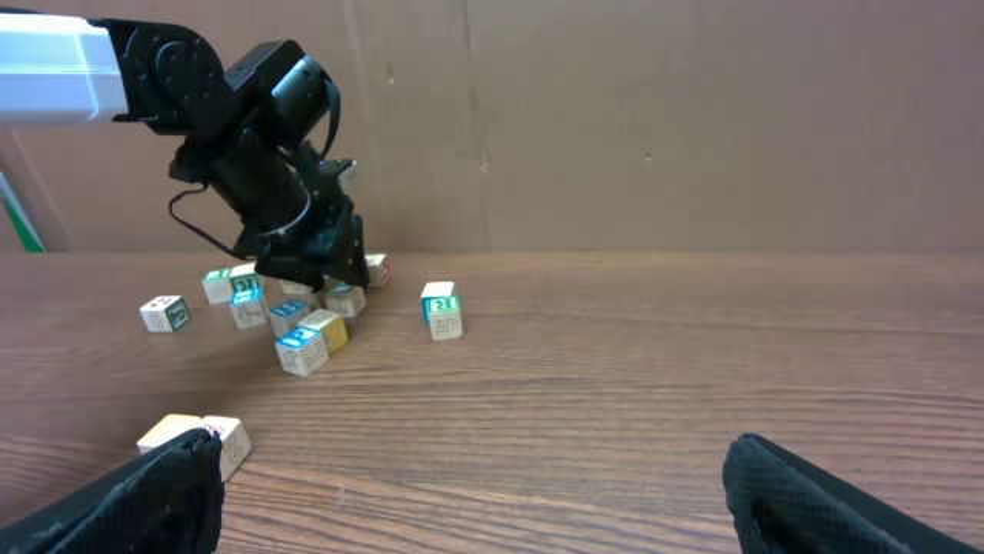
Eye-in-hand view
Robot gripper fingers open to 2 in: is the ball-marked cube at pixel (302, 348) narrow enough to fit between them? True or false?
true
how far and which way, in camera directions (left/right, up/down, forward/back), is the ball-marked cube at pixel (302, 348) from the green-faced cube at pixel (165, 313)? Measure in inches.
7.2 to the right / 0.9 down / 3.8 back
